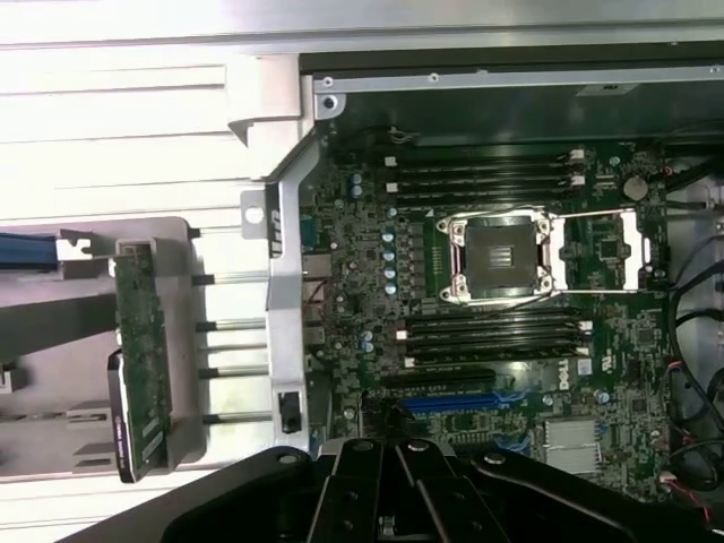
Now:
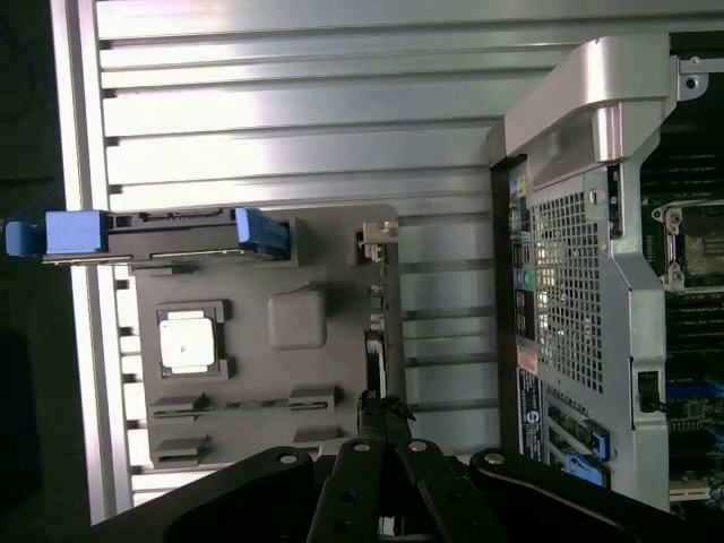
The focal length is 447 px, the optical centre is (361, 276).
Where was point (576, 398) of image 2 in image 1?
hidden
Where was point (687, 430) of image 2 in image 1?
[476, 442]
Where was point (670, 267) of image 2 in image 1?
[453, 279]
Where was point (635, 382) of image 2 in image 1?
[275, 403]
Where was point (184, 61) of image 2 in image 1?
out of view
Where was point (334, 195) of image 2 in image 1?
[126, 206]
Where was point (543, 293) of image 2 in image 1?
hidden
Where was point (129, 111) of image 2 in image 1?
out of view
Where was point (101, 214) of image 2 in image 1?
out of view
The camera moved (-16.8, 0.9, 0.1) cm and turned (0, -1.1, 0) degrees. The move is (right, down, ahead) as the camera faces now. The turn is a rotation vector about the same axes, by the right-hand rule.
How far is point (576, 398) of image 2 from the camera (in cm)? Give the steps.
Same point in image 1: hidden, so can't triangulate
Depth ≈ 26.7 cm
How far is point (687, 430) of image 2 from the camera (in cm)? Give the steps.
Same point in image 1: (476, 442)
Lens distortion: small
With the camera's turn undone = (476, 442) rotated by (0, 1.1, 0) degrees = (485, 443)
Parallax in x = 485 - 687 = -202 px
Pixels from centre = 485 - 361 = 124 px
Depth = (focal length · move right - pixels from centre · move ahead) / parallax = (447 · (-16.8) - 124 · 0.1) / (-202) = (-7509.6 - 12.4) / (-202) = -7522 / (-202) = 37.2 cm
